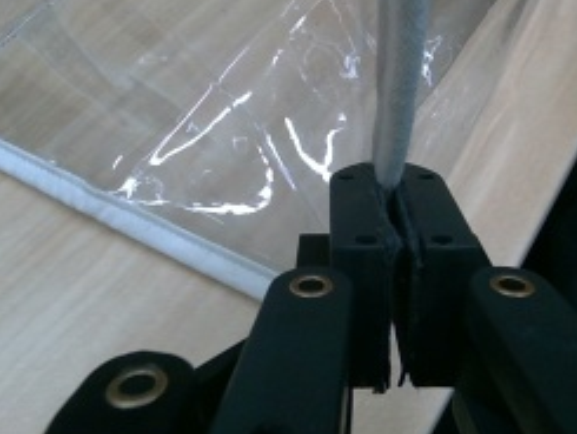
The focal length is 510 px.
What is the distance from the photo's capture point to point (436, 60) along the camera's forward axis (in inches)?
8.76

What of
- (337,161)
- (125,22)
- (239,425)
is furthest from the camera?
(125,22)

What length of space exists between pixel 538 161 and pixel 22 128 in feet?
0.67

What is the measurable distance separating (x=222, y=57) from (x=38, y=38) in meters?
0.08

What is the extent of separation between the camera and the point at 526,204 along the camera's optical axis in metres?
0.18

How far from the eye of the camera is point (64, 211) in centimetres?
19.6

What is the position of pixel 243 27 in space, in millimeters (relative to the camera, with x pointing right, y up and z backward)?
(-20, 87, -238)

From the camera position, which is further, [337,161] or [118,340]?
[337,161]

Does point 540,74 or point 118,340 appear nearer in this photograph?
point 118,340

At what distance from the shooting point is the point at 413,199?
0.325 feet

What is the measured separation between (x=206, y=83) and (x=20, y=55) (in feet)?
0.27

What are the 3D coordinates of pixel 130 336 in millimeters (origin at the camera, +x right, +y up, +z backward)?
(-50, -38, -171)

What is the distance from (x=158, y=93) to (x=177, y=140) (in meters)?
0.03

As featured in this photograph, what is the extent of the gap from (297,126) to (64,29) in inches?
4.69

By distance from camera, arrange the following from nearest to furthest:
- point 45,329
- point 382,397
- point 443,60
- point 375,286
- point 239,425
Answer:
1. point 239,425
2. point 375,286
3. point 382,397
4. point 45,329
5. point 443,60

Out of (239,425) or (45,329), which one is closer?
(239,425)

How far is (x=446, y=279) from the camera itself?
0.08 metres

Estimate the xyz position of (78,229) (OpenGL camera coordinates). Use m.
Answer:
(-0.074, -0.005, -0.192)

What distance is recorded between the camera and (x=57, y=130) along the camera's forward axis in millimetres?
213

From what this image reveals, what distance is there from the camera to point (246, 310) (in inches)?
6.75

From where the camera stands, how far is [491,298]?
7.1 centimetres

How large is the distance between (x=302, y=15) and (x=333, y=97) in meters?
0.05

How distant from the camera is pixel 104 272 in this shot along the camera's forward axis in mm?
183
